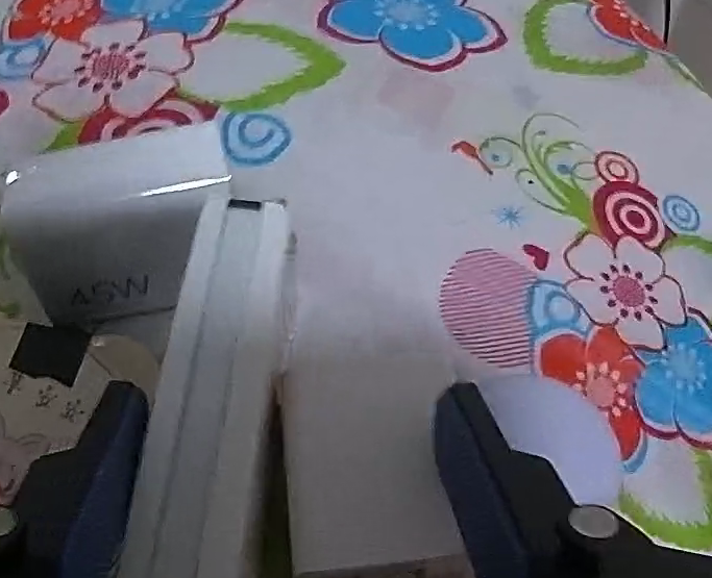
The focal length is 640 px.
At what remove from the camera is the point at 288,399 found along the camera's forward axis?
0.13 metres

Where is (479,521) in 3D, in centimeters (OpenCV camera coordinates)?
(2.0, 3.7, 9.6)

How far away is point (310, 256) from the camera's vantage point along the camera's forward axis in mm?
185

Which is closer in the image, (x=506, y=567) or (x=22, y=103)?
(x=506, y=567)

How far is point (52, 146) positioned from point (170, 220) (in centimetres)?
9.4

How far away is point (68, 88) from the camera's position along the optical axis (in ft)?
0.75

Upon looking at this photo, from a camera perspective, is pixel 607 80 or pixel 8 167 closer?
pixel 8 167

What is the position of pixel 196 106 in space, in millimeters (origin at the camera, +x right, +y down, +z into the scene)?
(-57, -66, 220)

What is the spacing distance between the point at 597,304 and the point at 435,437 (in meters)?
0.08

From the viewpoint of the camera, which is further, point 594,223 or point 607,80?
point 607,80

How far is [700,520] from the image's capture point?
14.2 centimetres

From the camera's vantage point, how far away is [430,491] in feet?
0.40

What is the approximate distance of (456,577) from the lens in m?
0.14

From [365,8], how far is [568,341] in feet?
0.57

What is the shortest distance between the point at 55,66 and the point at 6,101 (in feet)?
0.09

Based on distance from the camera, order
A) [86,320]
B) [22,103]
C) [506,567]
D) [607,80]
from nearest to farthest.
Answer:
[506,567]
[86,320]
[22,103]
[607,80]

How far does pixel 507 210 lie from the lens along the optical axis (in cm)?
19.9

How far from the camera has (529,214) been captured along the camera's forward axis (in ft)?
0.65

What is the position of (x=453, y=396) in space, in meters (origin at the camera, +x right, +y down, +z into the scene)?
(0.018, 0.019, 0.114)

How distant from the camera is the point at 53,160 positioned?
0.461 feet

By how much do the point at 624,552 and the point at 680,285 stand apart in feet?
0.43

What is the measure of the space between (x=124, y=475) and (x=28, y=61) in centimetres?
21.6

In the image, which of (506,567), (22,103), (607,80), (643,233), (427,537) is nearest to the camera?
(506,567)
